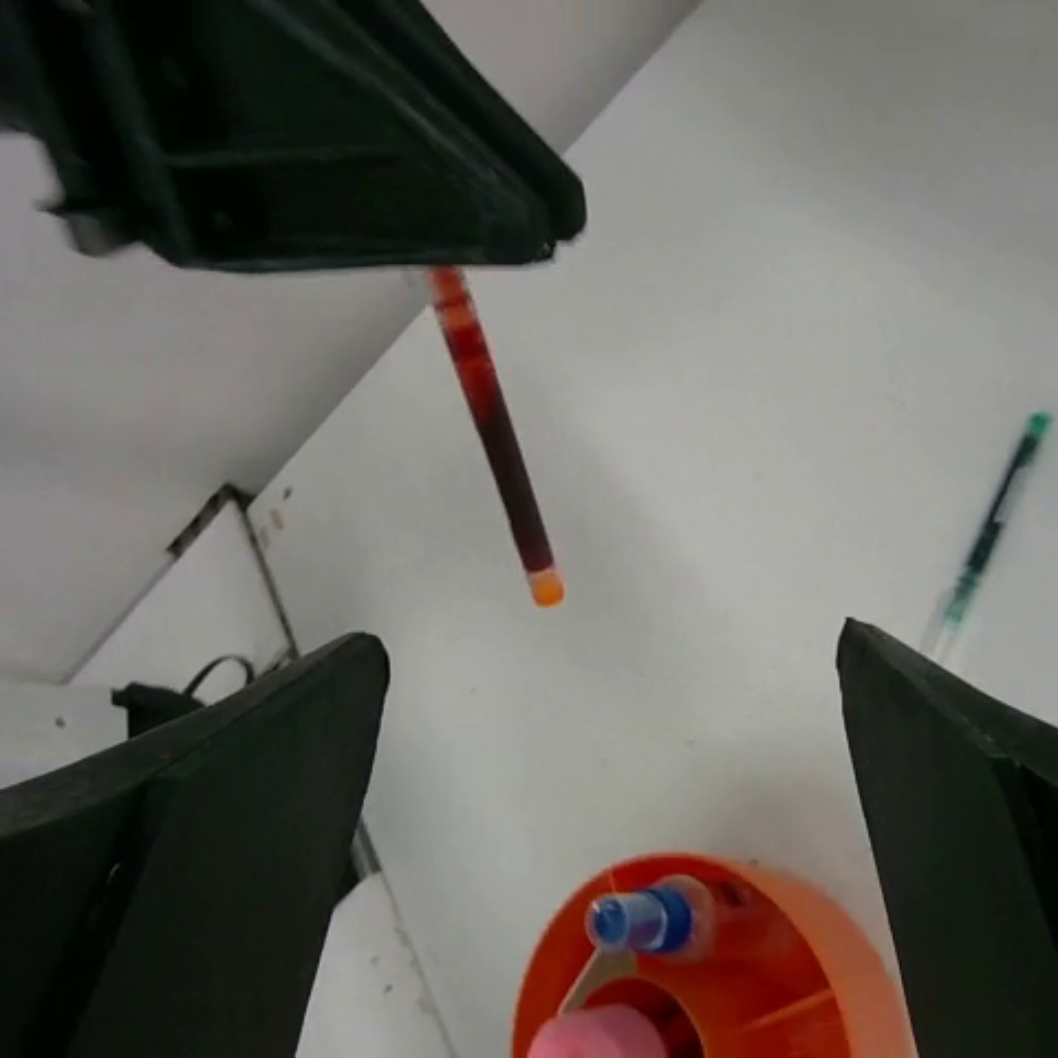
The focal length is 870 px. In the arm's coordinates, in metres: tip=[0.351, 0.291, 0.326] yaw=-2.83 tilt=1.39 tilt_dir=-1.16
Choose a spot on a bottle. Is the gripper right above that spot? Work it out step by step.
Bottle: pixel (688, 920)
Spot straight below the gripper: (970, 854)
Error right in the picture ≈ -0.080 m
Error up in the picture ≈ -0.029 m
Picture right, in the arm's axes = (cos(yaw), sin(yaw)) = (cos(-2.83), sin(-2.83)) = (-0.952, -0.307)
Picture up, in the arm's axes = (-sin(yaw), cos(yaw)) = (0.307, -0.952)
Move = error right · picture right + error up · picture up = -0.080 · (-0.952, -0.307) + (-0.029) · (0.307, -0.952) = (0.067, 0.052) m
Target = tip + move = (0.351, 0.291) + (0.067, 0.052) = (0.418, 0.343) m
Distance to move = √(0.067² + 0.052²) = 0.085 m
Lined up (within 0.02 m)? 0.085 ≥ 0.02, so no
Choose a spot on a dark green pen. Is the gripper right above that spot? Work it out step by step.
Dark green pen: pixel (942, 633)
Spot straight below the gripper: (970, 854)
Error right in the picture ≈ 0.006 m (as if seen from straight overhead; perspective puts the point's pixel left of the landing spot)
Error up in the picture ≈ 0.100 m
Picture right, in the arm's axes = (cos(yaw), sin(yaw)) = (cos(-2.83), sin(-2.83)) = (-0.952, -0.307)
Picture up, in the arm's axes = (-sin(yaw), cos(yaw)) = (0.307, -0.952)
Move = error right · picture right + error up · picture up = 0.006 · (-0.952, -0.307) + 0.100 · (0.307, -0.952) = (0.025, -0.097) m
Target = tip + move = (0.351, 0.291) + (0.025, -0.097) = (0.376, 0.194) m
Distance to move = √(0.025² + (-0.097)²) = 0.100 m
Lined up (within 0.02 m)? 0.100 ≥ 0.02, so no
